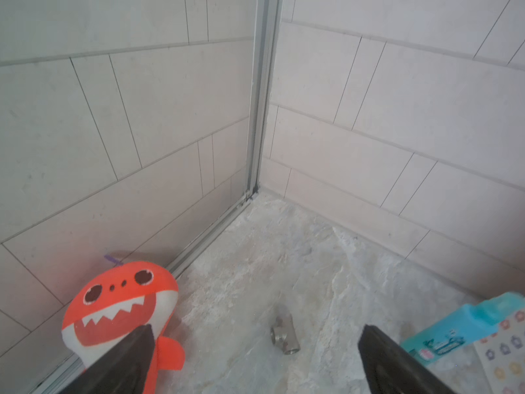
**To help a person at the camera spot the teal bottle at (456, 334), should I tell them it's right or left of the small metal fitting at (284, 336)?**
right

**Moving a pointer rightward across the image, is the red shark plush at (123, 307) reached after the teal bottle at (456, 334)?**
no

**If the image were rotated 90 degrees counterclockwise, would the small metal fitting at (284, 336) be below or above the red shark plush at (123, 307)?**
above

